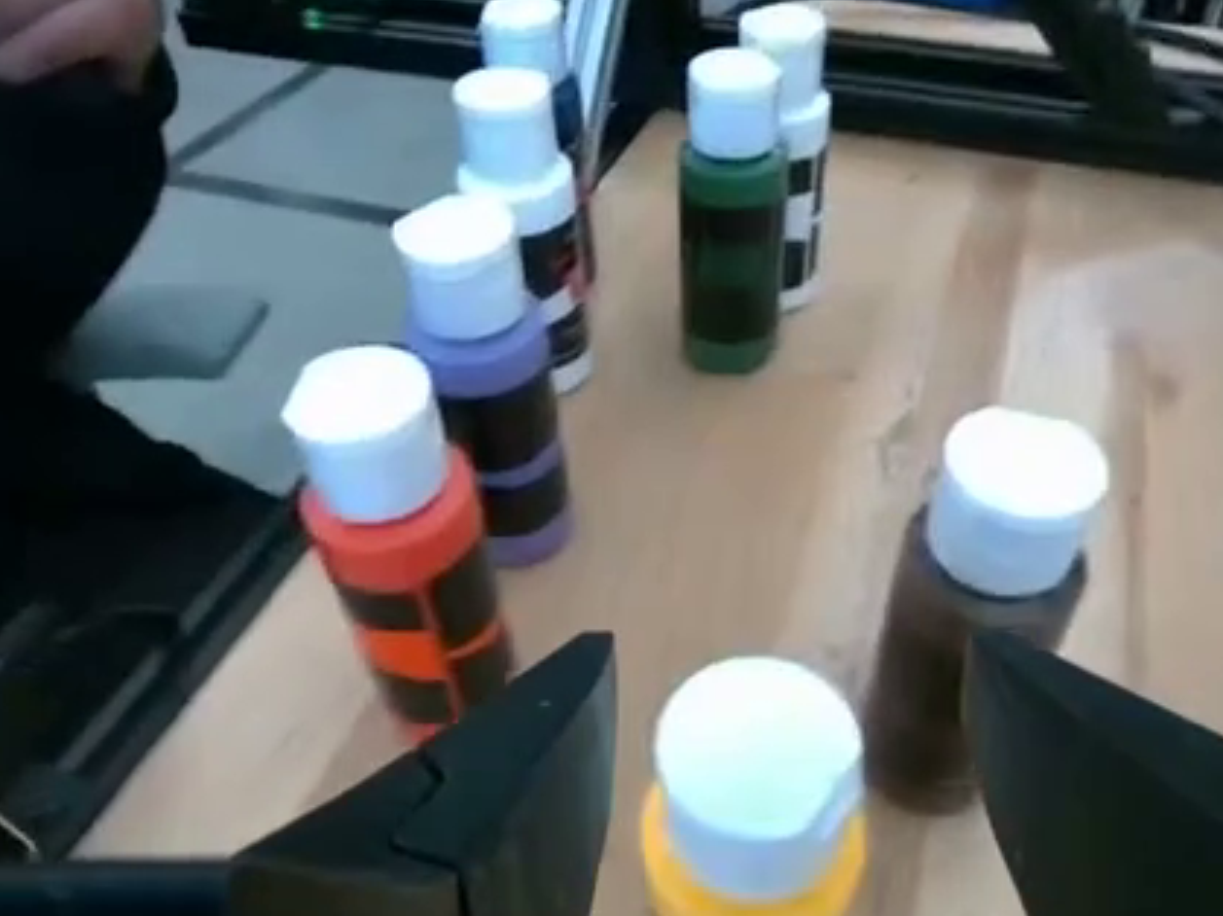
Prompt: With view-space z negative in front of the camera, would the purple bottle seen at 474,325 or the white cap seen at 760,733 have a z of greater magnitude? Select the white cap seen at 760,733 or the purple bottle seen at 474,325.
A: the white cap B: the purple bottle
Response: B

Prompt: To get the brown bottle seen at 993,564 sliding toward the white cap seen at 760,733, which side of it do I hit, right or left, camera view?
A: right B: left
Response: A

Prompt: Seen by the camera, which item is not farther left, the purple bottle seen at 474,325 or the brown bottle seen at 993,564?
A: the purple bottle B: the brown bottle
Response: B

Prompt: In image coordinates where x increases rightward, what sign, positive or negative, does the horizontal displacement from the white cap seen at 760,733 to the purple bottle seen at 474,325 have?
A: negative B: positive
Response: A

